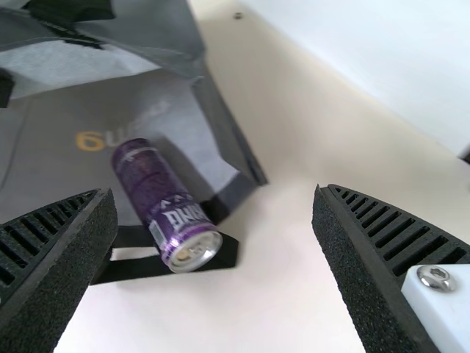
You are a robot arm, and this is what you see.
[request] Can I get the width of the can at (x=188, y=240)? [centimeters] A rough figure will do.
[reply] 6 cm
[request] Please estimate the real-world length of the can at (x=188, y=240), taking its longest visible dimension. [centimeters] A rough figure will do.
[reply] 17 cm
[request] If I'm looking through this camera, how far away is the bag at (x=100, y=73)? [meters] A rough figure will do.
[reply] 0.22 m
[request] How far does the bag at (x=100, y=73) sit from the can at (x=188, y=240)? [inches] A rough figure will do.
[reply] 6 in
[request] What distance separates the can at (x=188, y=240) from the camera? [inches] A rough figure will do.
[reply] 10 in
